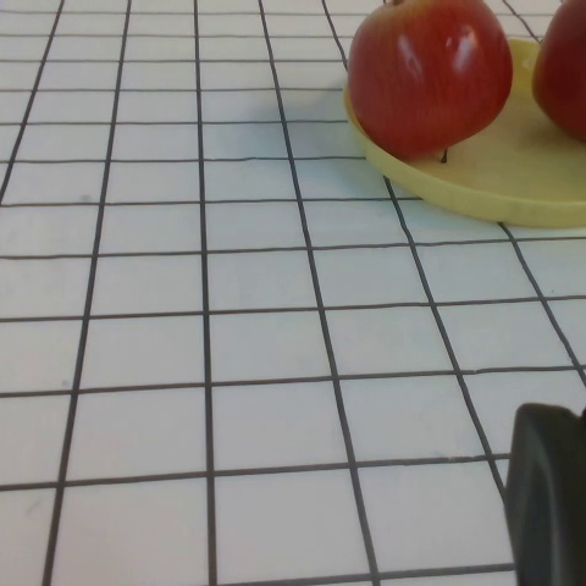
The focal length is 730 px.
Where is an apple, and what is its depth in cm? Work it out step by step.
Pixel: (430, 67)
Endpoints: (348, 79), (510, 79)
Span in the image = 510 - 348 = 162 px
Real span: about 7.8 cm
Depth = focal length * real span / span in the image = 730 * 7.8 / 162 = 35.1 cm
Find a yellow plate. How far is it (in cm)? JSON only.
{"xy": [521, 173], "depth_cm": 38.4}
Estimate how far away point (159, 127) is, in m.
0.41
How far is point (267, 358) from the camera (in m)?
0.28
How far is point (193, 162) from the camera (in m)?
0.39
